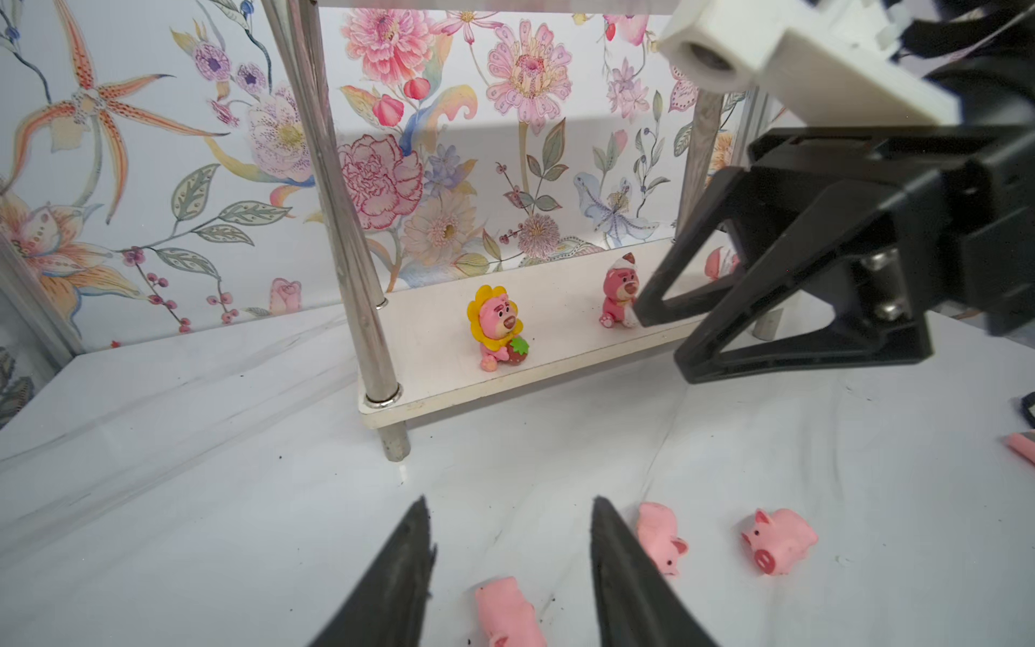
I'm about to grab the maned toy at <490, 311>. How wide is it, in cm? 4.2 centimetres
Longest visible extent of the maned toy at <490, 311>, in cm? 6.6 centimetres
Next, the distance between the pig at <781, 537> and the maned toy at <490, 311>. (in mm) 249 millimetres
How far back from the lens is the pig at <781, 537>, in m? 0.237 metres
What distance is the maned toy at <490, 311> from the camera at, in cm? 30.9 centimetres
